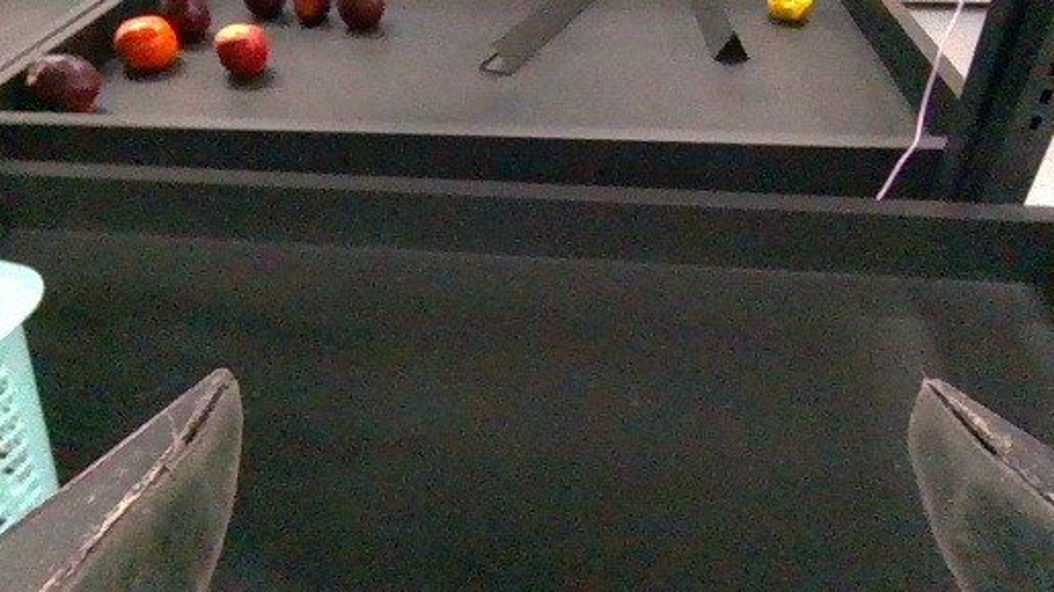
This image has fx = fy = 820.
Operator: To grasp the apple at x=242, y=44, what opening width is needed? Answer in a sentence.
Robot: Edge to edge, the apple at x=242, y=44 spans 6.9 cm.
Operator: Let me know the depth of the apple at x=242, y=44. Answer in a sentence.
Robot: Measured from the camera, the apple at x=242, y=44 is 113.1 cm away.
